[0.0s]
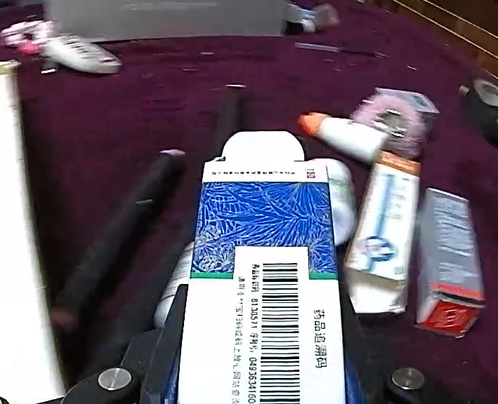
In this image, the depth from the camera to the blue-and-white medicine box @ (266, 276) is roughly ninety-eight millimetres.
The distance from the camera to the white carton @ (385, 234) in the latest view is two hundred thirty-four millimetres.
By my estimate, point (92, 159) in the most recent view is three hundred two millimetres from the camera.
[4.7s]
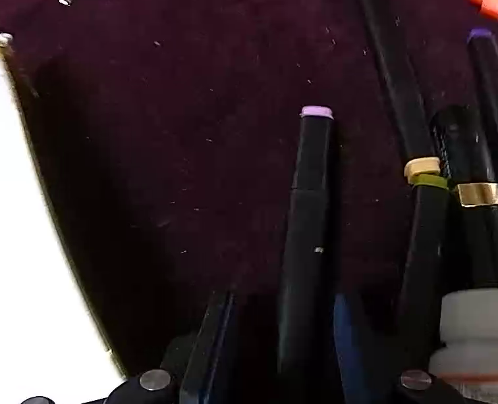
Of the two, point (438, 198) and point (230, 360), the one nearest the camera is point (230, 360).
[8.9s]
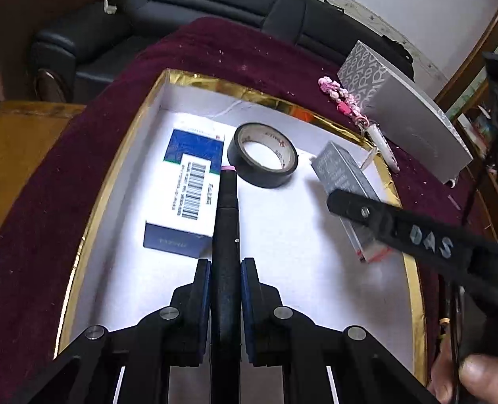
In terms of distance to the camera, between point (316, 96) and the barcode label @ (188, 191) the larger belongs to point (316, 96).
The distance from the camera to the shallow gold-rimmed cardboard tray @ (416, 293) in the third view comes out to one hundred fifty-six millimetres.
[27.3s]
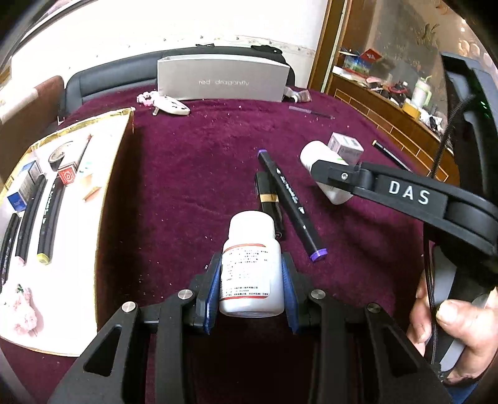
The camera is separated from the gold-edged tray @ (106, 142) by two hundred millimetres.
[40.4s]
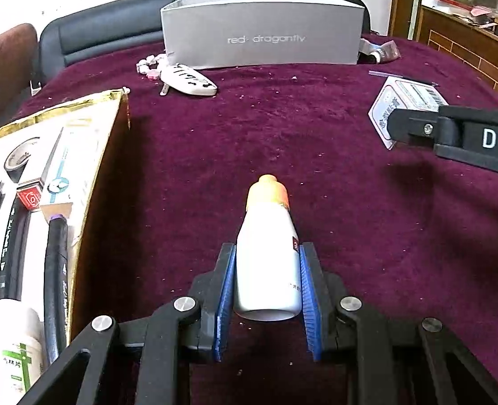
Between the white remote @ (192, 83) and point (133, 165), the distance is one hundred twenty-nine millimetres.
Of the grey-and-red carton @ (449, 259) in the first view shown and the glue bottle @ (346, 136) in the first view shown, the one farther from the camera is the glue bottle.
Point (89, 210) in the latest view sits one hundred thirty-eight millimetres from the camera.
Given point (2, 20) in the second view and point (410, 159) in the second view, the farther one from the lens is point (2, 20) in the second view.
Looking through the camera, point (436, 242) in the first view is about two hundred thirty-four millimetres away.
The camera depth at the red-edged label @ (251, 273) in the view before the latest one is ninety-one millimetres.
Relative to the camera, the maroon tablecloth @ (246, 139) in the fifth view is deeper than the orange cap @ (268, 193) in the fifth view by one hundred nine millimetres.
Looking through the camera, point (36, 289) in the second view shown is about one hundred fifty-two millimetres away.
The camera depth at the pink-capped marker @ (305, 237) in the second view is one hundred thirty millimetres.
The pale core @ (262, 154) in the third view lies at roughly two hundred nine millimetres from the camera.
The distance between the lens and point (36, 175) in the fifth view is one hundred seventy-nine millimetres.
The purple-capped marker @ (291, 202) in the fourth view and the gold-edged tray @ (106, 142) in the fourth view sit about two hundred fifty-five millimetres from each other.
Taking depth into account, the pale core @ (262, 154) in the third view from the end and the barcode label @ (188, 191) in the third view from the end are one hundred two millimetres apart.
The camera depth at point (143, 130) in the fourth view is two hundred fifty-two millimetres.
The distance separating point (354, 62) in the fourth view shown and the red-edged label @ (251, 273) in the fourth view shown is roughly one thousand three hundred sixty millimetres.
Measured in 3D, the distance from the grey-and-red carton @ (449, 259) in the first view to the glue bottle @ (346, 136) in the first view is one hundred forty-two millimetres.
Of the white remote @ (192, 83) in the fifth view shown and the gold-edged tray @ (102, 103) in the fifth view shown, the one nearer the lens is the gold-edged tray.
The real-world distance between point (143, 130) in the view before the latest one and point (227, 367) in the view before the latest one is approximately three hundred twenty millimetres.
